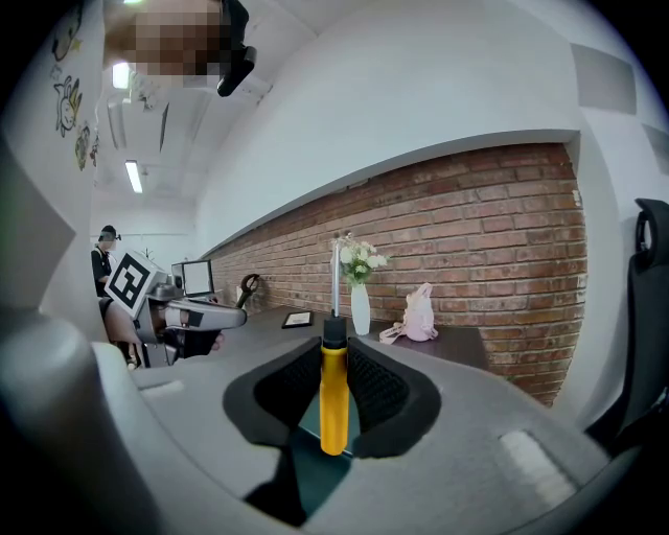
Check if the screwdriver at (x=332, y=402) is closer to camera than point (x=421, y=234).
yes

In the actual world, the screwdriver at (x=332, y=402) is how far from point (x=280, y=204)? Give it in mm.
973 millimetres

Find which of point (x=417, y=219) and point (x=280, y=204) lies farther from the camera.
point (x=280, y=204)

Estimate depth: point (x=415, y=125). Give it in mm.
422 millimetres

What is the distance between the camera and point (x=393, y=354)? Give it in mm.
81 millimetres

